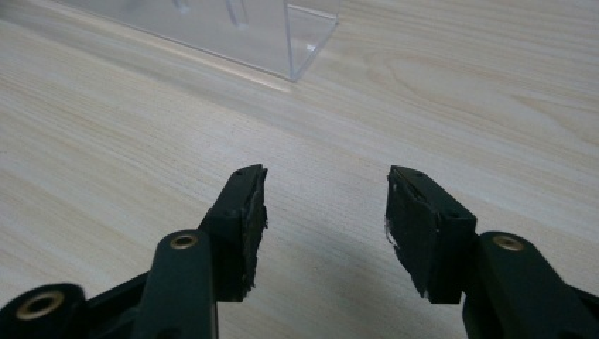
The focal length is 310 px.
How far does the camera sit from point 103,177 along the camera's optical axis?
0.504ft

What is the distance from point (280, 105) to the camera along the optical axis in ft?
0.56

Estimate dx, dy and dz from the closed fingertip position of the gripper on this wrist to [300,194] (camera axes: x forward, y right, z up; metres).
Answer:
(0.032, -0.008, -0.005)

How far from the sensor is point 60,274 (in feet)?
0.43

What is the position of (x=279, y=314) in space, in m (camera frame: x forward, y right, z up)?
(0.119, -0.008, -0.057)

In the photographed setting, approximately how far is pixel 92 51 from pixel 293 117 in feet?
0.49

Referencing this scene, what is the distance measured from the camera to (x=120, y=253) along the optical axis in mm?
134

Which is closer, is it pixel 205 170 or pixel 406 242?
pixel 406 242

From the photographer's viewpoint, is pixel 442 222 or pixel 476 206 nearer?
pixel 442 222

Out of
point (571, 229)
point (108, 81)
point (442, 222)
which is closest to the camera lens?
point (442, 222)

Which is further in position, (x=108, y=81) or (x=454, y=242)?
(x=108, y=81)

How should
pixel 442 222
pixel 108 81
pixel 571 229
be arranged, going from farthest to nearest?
pixel 108 81 → pixel 571 229 → pixel 442 222

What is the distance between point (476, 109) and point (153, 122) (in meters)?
0.18

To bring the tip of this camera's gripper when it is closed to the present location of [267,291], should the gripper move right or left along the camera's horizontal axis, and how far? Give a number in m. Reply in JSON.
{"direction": "left", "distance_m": 0.021}

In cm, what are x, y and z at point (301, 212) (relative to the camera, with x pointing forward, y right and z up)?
(14.0, 0.1, -2.0)

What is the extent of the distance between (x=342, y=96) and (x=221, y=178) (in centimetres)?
8.1

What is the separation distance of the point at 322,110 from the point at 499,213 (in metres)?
0.10

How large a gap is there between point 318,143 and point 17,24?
0.24m

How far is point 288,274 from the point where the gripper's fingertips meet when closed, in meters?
0.04

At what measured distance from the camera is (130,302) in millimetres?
61

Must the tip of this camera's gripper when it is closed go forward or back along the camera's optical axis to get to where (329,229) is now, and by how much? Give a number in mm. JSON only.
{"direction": "forward", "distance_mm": 23}

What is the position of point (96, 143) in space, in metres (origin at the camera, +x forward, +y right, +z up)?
(0.165, -0.109, 0.014)

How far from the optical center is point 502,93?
169 mm

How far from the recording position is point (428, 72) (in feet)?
0.59

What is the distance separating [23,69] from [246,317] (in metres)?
0.21

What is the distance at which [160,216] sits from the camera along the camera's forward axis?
0.14 m

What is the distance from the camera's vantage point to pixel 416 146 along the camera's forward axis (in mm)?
155
